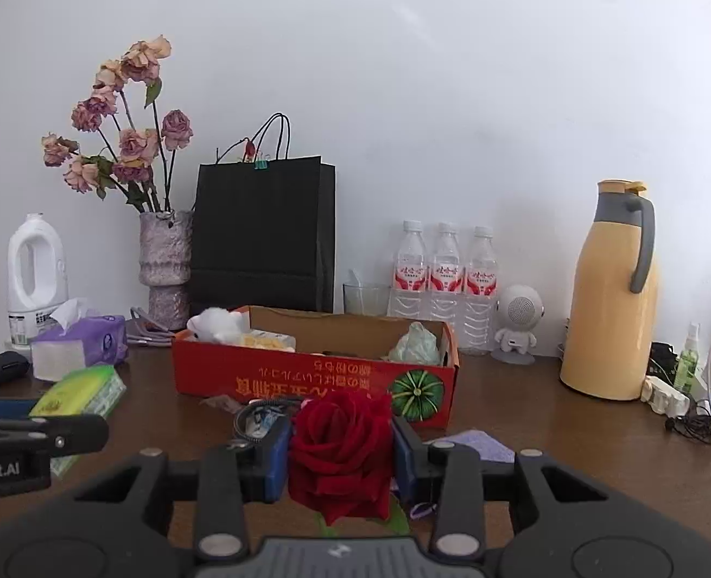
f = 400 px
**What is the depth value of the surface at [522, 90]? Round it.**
66 cm.

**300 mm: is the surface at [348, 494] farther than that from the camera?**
No.

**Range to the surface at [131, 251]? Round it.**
85 cm.

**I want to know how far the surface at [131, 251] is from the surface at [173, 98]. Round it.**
38 cm.

